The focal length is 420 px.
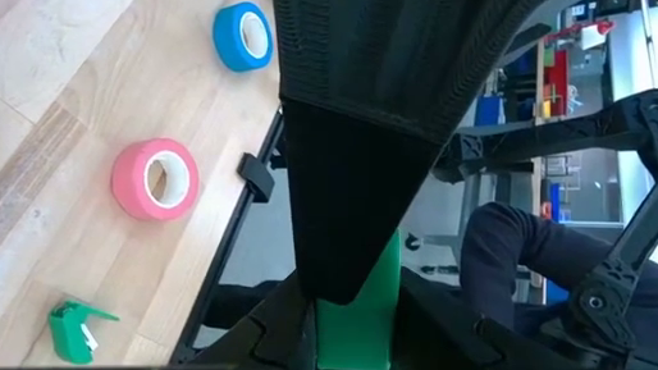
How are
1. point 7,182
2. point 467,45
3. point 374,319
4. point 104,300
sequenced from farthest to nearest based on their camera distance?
1. point 104,300
2. point 7,182
3. point 374,319
4. point 467,45

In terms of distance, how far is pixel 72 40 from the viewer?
0.270 meters

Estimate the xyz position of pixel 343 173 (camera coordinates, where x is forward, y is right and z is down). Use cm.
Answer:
(7.3, 0.2, -0.2)

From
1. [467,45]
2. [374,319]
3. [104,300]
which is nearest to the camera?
[467,45]

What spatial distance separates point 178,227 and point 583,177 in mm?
4251

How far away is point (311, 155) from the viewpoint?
72mm

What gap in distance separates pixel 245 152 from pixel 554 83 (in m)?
4.525

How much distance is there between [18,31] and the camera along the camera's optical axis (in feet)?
0.792

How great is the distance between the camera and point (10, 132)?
0.771 ft

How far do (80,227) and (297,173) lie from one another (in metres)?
0.255

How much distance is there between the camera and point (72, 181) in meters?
0.266

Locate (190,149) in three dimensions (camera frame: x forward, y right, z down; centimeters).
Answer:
(36.0, -12.2, -3.1)

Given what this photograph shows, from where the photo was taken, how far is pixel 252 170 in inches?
16.72

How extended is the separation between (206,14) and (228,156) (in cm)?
13.1

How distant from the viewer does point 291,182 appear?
7.5 cm

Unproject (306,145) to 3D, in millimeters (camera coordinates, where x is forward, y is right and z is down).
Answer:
(72, -4, -7)

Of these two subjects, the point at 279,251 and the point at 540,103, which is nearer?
the point at 279,251

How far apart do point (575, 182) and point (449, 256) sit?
1.338 metres

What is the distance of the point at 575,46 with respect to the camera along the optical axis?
4.437 metres

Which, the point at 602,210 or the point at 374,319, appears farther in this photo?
the point at 602,210

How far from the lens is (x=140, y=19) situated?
0.318 m

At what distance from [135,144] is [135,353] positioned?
15.9 centimetres

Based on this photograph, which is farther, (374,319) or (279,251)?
(279,251)
